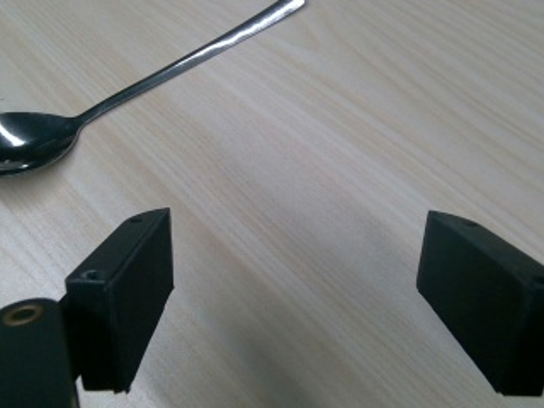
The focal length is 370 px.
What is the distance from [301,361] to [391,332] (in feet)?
0.116

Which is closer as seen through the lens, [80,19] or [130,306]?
[130,306]

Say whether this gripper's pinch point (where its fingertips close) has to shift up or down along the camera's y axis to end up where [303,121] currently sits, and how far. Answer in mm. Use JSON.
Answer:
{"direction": "up", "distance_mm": 44}

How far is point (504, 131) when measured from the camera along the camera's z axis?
6.94 inches

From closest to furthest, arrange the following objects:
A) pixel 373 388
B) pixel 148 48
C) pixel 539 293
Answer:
pixel 539 293, pixel 373 388, pixel 148 48

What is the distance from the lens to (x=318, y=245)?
148 mm

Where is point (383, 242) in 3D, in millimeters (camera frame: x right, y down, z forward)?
(45, 15, 151)

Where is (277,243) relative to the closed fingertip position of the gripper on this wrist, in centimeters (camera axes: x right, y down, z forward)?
(-0.3, 0.9, 3.5)

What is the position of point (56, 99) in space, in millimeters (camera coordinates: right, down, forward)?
(-98, -48, 164)

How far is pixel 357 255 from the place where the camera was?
14.8 centimetres

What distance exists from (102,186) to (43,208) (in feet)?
0.080

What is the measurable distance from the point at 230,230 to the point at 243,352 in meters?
0.046

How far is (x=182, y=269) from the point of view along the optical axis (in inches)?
5.54

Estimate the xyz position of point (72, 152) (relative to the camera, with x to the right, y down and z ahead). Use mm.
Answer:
(-86, -22, 155)

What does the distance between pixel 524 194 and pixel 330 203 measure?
8.6 centimetres

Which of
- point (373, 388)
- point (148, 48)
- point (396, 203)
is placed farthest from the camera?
point (148, 48)

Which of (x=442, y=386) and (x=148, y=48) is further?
(x=148, y=48)

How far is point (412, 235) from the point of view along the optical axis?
0.153 meters

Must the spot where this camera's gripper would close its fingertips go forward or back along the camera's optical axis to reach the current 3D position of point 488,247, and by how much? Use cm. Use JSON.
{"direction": "back", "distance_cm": 3.1}

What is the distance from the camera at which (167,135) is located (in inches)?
6.37

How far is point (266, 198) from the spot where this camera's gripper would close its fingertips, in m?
0.043

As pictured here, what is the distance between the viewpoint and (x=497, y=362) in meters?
0.076

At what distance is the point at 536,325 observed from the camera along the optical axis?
0.070 metres

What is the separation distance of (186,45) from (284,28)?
51mm

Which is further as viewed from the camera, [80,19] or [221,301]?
[80,19]

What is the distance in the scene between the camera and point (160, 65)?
0.176m

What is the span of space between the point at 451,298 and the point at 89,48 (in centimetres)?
18.6
